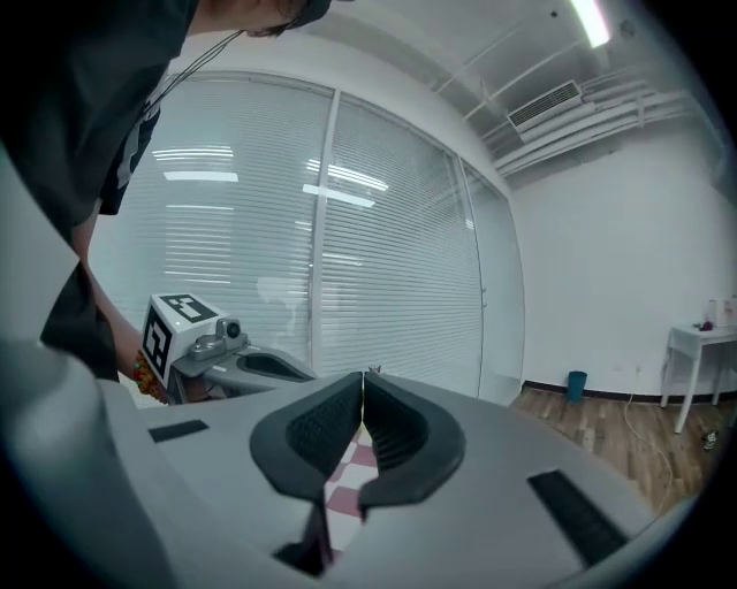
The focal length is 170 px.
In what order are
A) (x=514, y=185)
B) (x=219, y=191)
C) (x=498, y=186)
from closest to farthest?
(x=219, y=191) → (x=498, y=186) → (x=514, y=185)

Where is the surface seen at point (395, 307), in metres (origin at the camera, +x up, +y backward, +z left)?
(-0.078, -0.761, -0.132)

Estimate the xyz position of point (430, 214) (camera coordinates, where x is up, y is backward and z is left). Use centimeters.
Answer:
(44.3, -94.0, -37.7)

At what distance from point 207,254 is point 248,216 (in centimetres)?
19.1

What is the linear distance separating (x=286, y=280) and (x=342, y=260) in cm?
22.4

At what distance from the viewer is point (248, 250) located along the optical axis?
520 millimetres

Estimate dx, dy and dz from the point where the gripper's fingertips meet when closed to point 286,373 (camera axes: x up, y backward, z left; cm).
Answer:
(-3.7, -6.1, 7.8)

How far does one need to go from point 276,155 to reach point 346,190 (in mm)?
334

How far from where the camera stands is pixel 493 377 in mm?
1137

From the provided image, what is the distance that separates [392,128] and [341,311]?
1214 mm

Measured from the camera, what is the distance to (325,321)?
0.613m

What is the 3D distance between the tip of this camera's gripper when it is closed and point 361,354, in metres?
0.596

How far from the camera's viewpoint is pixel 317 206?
632 mm

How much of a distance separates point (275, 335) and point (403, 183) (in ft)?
3.170

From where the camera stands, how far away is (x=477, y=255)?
1.126 m

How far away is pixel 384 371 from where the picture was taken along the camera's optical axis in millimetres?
705

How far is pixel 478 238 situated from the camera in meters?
1.158

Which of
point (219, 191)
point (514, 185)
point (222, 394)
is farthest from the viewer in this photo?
point (514, 185)

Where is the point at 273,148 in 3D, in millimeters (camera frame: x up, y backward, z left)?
(599, -568, 390)

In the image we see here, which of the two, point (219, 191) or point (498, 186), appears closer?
point (219, 191)

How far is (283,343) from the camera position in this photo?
549mm

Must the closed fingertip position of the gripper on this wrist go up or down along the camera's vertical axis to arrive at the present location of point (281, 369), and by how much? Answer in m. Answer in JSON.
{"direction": "down", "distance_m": 0.034}

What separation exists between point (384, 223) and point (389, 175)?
315 millimetres

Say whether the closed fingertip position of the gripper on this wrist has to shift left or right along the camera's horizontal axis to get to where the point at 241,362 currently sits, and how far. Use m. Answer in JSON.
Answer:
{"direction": "left", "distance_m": 0.123}

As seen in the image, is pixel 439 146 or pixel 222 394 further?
pixel 439 146

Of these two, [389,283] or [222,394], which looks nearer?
[222,394]

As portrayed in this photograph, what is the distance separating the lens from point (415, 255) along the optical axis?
84.6 centimetres
